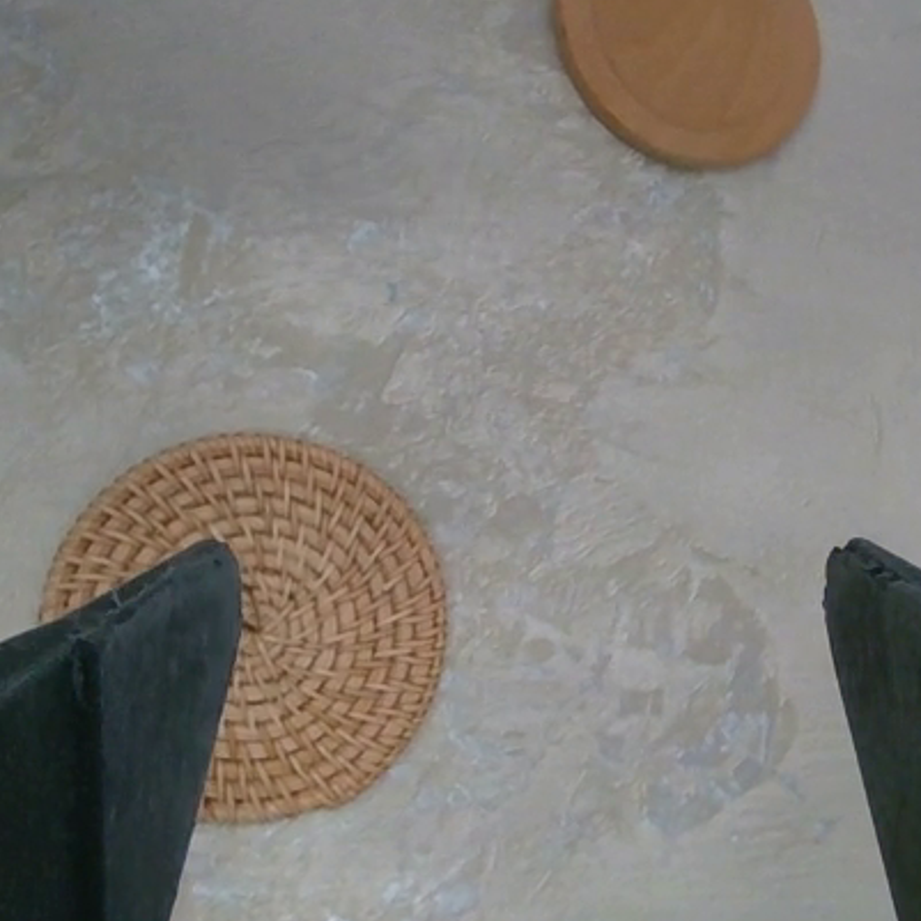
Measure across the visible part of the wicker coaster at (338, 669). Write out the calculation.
Actual size ~ 9.8 cm
Edge pixels: (147, 462), (389, 765)
Size in the image = sqrt((389 - 147)**2 + (765 - 462)**2) = 388 px
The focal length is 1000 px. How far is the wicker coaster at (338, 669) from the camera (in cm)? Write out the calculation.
Depth = focal length * actual size / size in the image = 1000 * 9.8 / 388 = 25.3 cm
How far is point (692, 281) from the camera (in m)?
0.306
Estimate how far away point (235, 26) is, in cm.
26.7
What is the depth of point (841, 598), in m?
0.144
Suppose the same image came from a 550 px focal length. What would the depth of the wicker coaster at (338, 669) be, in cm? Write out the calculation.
Depth = focal length * actual size / size in the image = 550 * 9.8 / 388 = 13.9 cm
